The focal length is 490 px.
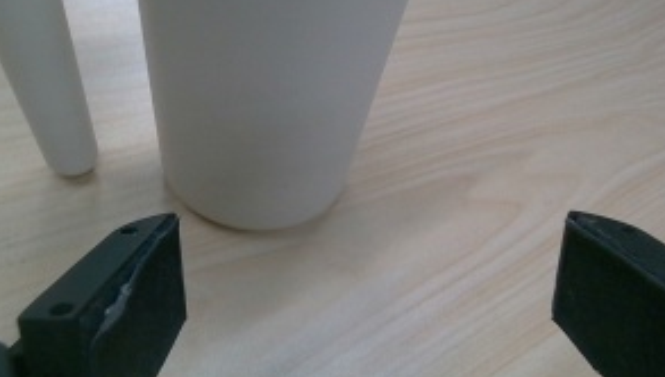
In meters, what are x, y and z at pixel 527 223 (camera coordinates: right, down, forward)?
(0.080, 0.015, 0.203)

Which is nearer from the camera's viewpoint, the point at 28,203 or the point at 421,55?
the point at 28,203

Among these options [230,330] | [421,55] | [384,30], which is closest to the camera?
[384,30]

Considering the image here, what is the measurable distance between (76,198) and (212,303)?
2.48 inches

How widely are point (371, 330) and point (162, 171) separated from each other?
3.81 inches

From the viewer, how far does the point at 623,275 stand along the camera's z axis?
77mm

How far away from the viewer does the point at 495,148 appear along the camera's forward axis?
0.232 meters

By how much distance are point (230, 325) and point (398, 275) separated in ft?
0.200

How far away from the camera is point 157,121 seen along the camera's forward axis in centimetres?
15.7

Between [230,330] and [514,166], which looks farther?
[514,166]

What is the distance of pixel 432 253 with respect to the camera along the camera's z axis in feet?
0.602

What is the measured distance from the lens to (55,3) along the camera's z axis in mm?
130

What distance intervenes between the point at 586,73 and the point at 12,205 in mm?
296

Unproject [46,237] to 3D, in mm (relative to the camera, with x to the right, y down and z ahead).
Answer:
(-93, 16, 157)

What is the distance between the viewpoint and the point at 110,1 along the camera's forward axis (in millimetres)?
255

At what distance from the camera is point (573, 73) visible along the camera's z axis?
289 millimetres

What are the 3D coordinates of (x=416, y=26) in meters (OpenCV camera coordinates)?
(0.049, -0.094, 0.292)

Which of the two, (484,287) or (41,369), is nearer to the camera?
(41,369)

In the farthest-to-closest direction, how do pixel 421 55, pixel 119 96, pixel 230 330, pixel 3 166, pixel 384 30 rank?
1. pixel 421 55
2. pixel 119 96
3. pixel 3 166
4. pixel 230 330
5. pixel 384 30

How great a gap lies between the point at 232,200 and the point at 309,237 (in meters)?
0.033

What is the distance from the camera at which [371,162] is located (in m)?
0.210

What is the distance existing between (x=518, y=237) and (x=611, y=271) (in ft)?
0.400

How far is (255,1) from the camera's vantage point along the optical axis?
4.13 inches
